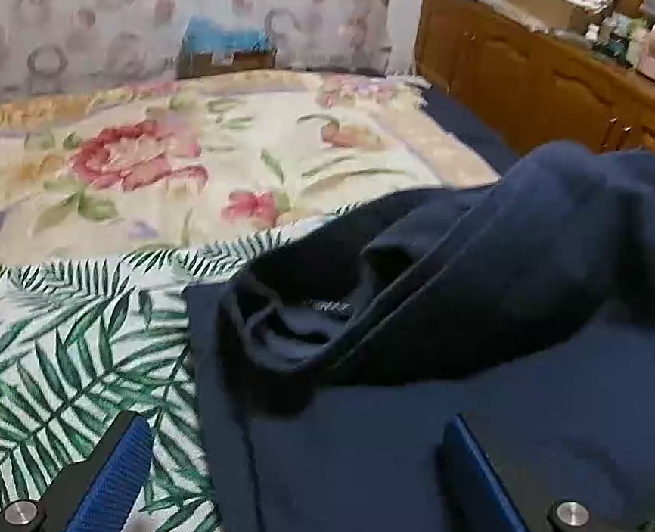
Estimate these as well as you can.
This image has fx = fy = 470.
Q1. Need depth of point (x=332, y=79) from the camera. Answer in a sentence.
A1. The distance between the camera and point (x=332, y=79) comes out to 120.3 centimetres.

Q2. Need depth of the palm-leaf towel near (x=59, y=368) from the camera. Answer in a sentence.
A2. The distance between the camera and the palm-leaf towel near (x=59, y=368) comes out to 15.6 centimetres.

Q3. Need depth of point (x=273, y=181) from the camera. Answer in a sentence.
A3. The distance between the camera and point (x=273, y=181) comes out to 75.4 centimetres.

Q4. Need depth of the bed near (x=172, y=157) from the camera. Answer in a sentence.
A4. The distance between the camera and the bed near (x=172, y=157) comes out to 78.1 centimetres.

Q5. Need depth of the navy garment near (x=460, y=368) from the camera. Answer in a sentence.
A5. The distance between the camera and the navy garment near (x=460, y=368) comes out to 14.0 centimetres.

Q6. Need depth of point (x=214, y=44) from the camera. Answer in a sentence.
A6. The distance between the camera and point (x=214, y=44) comes out to 152.3 centimetres.

